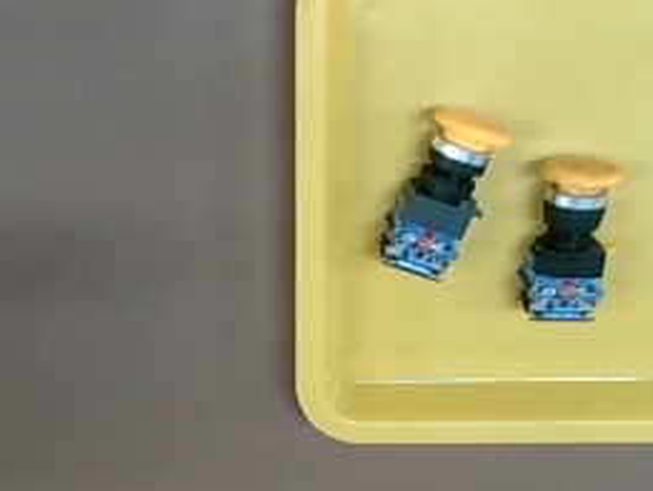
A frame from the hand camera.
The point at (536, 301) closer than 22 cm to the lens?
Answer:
no
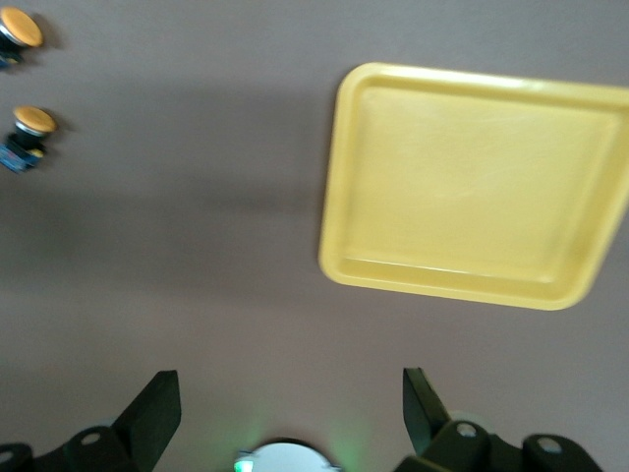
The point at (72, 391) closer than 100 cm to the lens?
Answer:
yes
